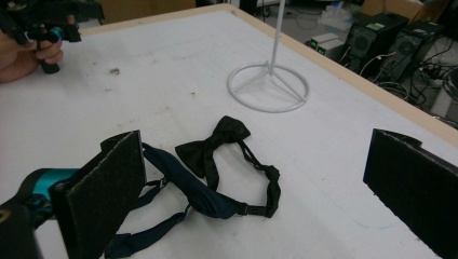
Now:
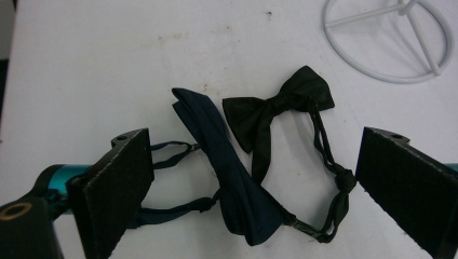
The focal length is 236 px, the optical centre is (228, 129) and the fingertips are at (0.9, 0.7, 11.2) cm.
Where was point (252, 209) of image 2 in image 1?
[213, 202]
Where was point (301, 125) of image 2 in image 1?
[234, 151]
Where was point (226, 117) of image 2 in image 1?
[180, 158]
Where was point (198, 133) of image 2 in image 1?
[163, 167]
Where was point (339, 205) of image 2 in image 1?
[272, 188]
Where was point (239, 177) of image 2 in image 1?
[198, 185]
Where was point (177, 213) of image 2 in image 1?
[161, 231]
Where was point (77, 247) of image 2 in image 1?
out of view
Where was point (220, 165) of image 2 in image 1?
[183, 183]
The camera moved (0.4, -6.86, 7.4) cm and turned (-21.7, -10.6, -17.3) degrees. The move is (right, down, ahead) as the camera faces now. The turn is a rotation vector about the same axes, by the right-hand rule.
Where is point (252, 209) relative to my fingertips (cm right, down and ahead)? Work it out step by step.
Match in image 1: (213, 202)
Lens distortion: small
With the camera's turn undone = (213, 202) rotated by (21.7, 10.6, 17.3) degrees = (249, 111)
Parallax in y = 111 − 209 = -98 px
Pixels from centre = 111 − 129 = -18 px
Depth = (focal length × move down − pixels from centre × move ahead) ÷ parallax = (236 × (-6.86) − (-18) × 7.4) ÷ (-98) = (-1618.96 − (-133.2)) ÷ (-98) = -1485.76 ÷ (-98) = 15.2 cm
Right of the camera = (x − centre x) × depth ÷ focal length = (252 − 228) × 15.2 ÷ 236 = 1.5 cm
Down from the camera = (y − centre y) × depth ÷ focal length = (209 − 129) × 15.2 ÷ 236 = 5.2 cm
Offset = (right, down, depth) − fingertips = (1.5, 5.2, 15.2) − (0.9, 0.7, 11.2) = (0.6, 4.5, 4.0) cm
If I closed now, would that point be between the fingertips? no
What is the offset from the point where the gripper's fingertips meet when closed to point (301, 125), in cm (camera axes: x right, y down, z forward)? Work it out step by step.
Match in image 1: (234, 151)
Lens distortion: small
With the camera's turn undone = (234, 151) rotated by (21.7, 10.6, 17.3) degrees = (286, 68)
Parallax in y = 68 − 125 = -57 px
Pixels from centre = 68 − 129 = -61 px
Depth = (focal length × move down − pixels from centre × move ahead) ÷ parallax = (236 × (-6.86) − (-61) × 7.4) ÷ (-57) = (-1618.96 − (-451.4)) ÷ (-57) = -1167.56 ÷ (-57) = 20.5 cm
Right of the camera = (x − centre x) × depth ÷ focal length = (301 − 228) × 20.5 ÷ 236 = 6.3 cm
Down from the camera = (y − centre y) × depth ÷ focal length = (125 − 129) × 20.5 ÷ 236 = -0.3 cm
Offset = (right, down, depth) − fingertips = (6.3, -0.3, 20.5) − (0.9, 0.7, 11.2) = (5.4, -1.0, 9.3) cm
If I closed now, would that point be between the fingertips? no
